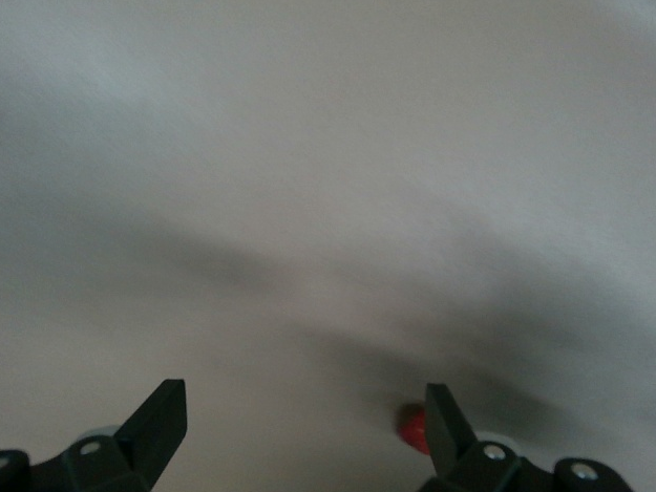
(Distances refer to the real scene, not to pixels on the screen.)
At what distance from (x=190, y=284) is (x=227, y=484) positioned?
158mm

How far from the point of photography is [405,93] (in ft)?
0.885

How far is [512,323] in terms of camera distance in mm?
300

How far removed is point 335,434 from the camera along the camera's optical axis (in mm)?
305

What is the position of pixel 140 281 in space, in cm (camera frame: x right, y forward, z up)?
(-12.9, 27.9, -2.4)

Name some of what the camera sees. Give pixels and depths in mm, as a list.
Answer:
- loose strawberry [415, 431]: 296 mm

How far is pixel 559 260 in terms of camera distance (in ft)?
0.965

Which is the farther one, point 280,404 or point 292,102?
point 280,404

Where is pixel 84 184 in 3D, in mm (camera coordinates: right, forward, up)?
(-160, 267, 41)

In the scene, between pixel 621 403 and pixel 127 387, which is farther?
pixel 621 403

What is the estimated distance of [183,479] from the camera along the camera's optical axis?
0.303m

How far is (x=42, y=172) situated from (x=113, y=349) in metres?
0.128

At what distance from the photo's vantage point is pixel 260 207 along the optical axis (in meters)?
0.276

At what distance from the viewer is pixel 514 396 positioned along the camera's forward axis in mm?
309

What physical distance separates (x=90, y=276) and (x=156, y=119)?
115 millimetres

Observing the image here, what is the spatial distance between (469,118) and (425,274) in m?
0.111

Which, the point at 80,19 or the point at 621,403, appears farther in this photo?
the point at 621,403

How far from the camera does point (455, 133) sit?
10.85 inches
